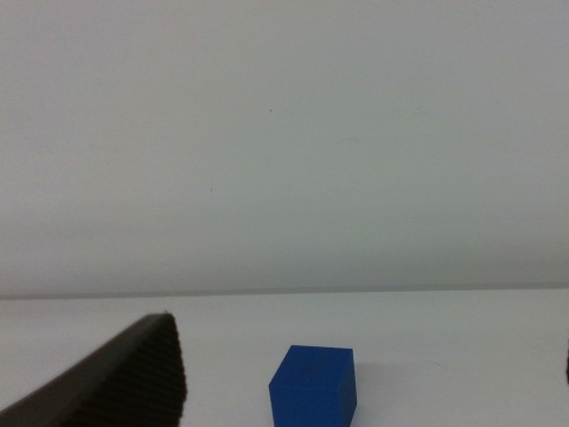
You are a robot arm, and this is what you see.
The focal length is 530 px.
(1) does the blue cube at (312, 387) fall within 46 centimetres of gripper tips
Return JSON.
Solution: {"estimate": true}
